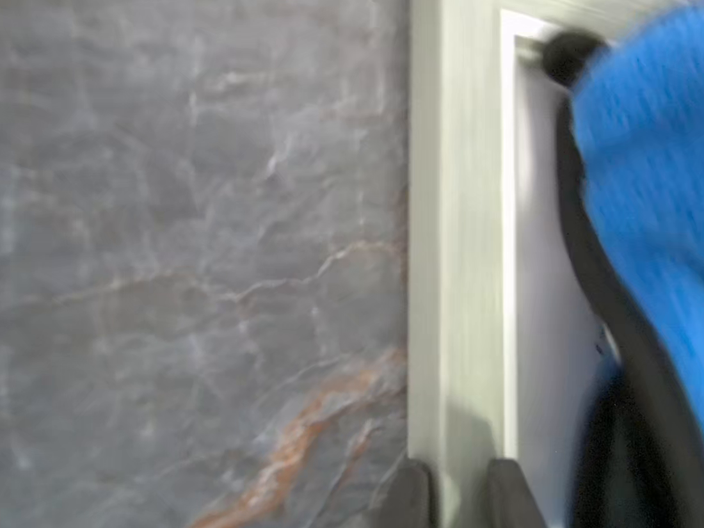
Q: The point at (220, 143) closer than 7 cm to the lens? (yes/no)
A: no
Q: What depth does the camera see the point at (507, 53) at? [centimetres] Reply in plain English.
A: The point at (507, 53) has a depth from the camera of 11 cm.
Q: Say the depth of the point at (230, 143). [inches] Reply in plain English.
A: The point at (230, 143) has a depth from the camera of 4 in.
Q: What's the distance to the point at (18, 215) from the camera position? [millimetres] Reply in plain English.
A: The z-distance from the camera to the point at (18, 215) is 97 mm.
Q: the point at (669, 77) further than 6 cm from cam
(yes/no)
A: yes
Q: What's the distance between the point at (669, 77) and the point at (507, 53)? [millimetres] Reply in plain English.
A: Going straight from the point at (669, 77) to the point at (507, 53) covers 41 mm.
